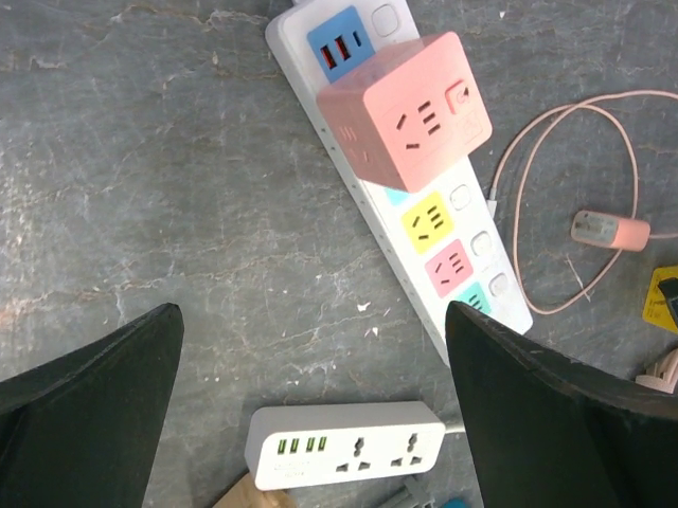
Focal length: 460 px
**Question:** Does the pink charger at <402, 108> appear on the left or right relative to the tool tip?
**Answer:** Relative to the end effector, the pink charger at <402, 108> falls on the right.

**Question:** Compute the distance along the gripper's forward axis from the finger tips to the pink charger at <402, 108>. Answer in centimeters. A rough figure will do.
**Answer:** To be level with the pink charger at <402, 108>, the gripper must still advance 11 cm.

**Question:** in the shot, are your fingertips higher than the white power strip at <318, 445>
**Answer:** Yes.

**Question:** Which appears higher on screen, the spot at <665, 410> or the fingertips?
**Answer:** The fingertips are higher in the camera image.

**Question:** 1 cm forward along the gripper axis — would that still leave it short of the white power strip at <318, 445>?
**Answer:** Yes.

